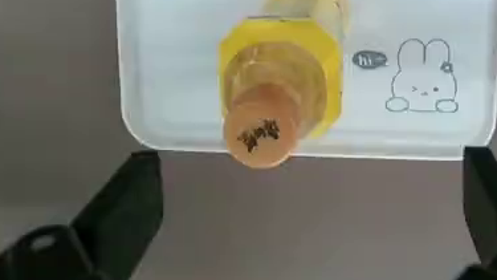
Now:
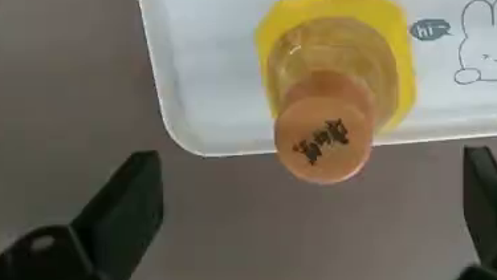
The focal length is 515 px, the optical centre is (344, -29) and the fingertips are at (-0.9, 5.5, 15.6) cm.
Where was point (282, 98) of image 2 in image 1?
[233, 101]
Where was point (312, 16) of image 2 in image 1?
[265, 38]
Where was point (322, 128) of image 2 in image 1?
[260, 125]
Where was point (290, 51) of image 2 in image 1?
[245, 64]
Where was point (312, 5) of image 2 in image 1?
[266, 30]
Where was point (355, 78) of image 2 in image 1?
[292, 92]
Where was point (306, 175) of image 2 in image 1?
[243, 160]
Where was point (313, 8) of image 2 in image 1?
[267, 32]
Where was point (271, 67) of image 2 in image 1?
[227, 75]
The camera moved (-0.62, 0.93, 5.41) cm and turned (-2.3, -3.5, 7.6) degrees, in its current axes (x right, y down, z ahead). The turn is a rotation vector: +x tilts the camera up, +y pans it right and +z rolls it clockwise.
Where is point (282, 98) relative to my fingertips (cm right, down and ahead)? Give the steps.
In image 1: (233, 101)
Lens distortion: small
Corrected for the turn = (233, 101) rotated by (2.3, 3.5, -7.6) degrees = (283, 89)
Parallax in y = 89 − 98 = -9 px, too small to triangulate
Estimated depth ≈ 15.8 cm
Right of the camera = (x − centre x) × depth / focal length = (282 − 344) × 15.8 / 515 = -1.9 cm
Down from the camera = (y − centre y) × depth / focal length = (98 − (-29)) × 15.8 / 515 = 3.9 cm
From the fingertips = (right, down, depth) − fingertips = (-1.9, 3.9, 15.8) − (-0.9, 5.5, 15.6) = (-1.0, -1.6, 0.2) cm
Would closing now pinch that exact spot? maybe
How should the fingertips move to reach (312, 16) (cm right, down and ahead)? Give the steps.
In image 1: (265, 38)
Lens distortion: small
Corrected for the turn = (265, 38) rotated by (2.3, 3.5, -7.6) degrees = (305, 24)
Parallax in y = 24 − 16 = 8 px, too small to triangulate
Estimated depth ≈ 18.6 cm
Right of the camera = (x − centre x) × depth / focal length = (312 − 344) × 18.6 / 515 = -1.2 cm
Down from the camera = (y − centre y) × depth / focal length = (16 − (-29)) × 18.6 / 515 = 1.6 cm
From the fingertips = (right, down, depth) − fingertips = (-1.2, 1.6, 18.6) − (-0.9, 5.5, 15.6) = (-0.3, -3.9, 3.0) cm
Would closing now pinch that exact spot? no
